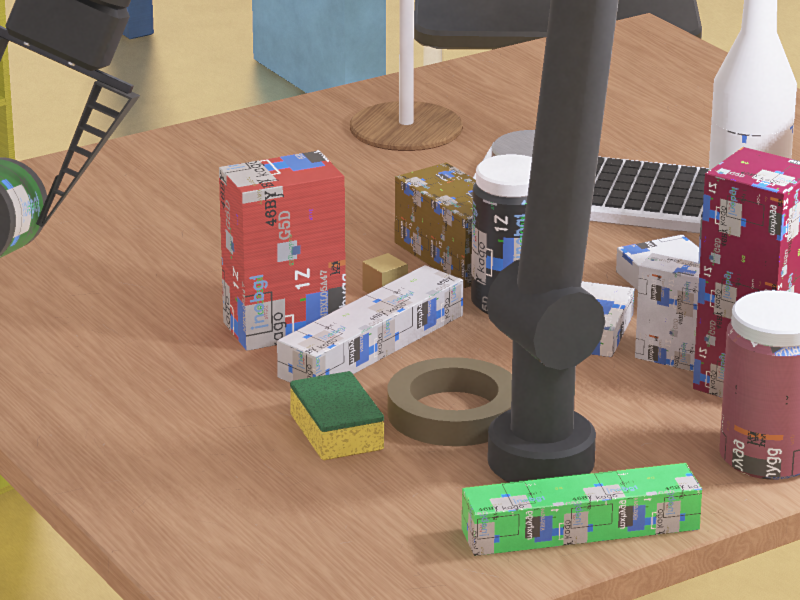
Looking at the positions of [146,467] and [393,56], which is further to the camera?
[393,56]

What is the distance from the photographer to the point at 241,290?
2445mm

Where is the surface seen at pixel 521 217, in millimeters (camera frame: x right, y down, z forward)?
(109, -74, 2470)

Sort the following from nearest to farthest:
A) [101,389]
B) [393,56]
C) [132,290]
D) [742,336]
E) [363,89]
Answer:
1. [742,336]
2. [101,389]
3. [132,290]
4. [363,89]
5. [393,56]

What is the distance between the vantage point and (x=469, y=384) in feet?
7.843

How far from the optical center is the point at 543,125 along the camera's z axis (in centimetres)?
214.1

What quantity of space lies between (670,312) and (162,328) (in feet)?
1.514

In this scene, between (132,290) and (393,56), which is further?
(393,56)

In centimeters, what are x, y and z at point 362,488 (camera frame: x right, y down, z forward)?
(-3.1, 15.4, 225.0)

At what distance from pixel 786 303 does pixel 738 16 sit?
3.334 meters

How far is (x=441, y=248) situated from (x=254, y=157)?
33.1 centimetres

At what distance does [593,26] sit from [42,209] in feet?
1.497

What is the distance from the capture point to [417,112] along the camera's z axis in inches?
115.46

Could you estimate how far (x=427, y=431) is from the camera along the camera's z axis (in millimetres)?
2312

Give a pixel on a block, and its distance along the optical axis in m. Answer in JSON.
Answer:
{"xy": [381, 272], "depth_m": 2.539}

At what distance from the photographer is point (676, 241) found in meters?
2.607

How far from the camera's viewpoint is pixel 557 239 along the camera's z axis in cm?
216.8

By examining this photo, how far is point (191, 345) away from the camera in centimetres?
247.4
